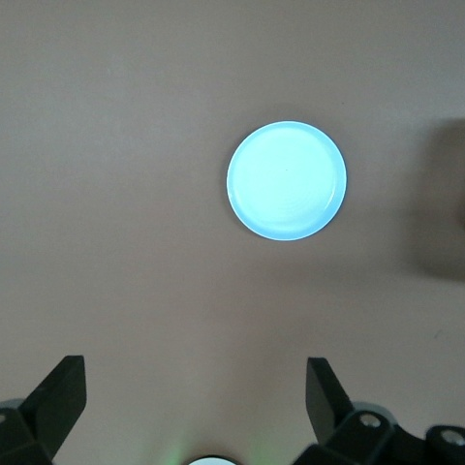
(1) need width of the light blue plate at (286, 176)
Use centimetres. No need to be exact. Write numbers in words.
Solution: nineteen centimetres
